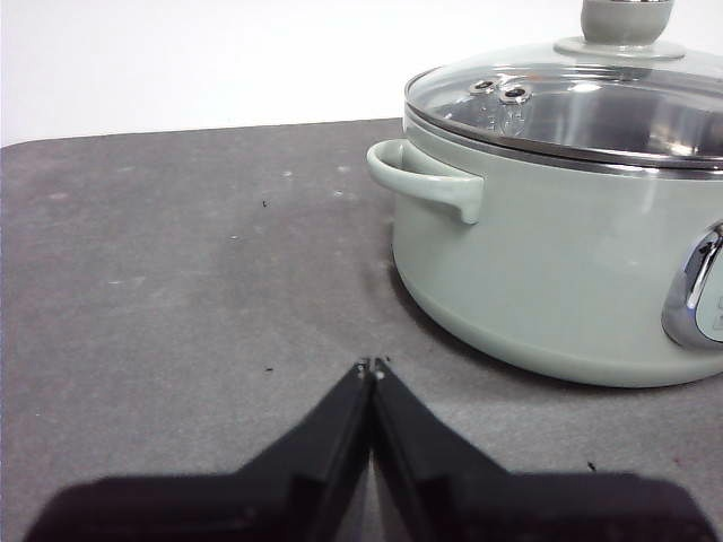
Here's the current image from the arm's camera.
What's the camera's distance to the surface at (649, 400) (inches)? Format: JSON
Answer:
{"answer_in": 11.1}
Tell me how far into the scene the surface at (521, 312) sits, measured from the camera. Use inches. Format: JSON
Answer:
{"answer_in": 10.3}
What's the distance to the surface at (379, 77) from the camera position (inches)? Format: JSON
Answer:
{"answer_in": 30.1}
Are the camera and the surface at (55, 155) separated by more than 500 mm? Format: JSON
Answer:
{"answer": true}
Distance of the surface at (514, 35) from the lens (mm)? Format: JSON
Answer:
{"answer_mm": 773}
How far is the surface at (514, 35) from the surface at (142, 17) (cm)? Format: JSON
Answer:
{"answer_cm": 52.0}
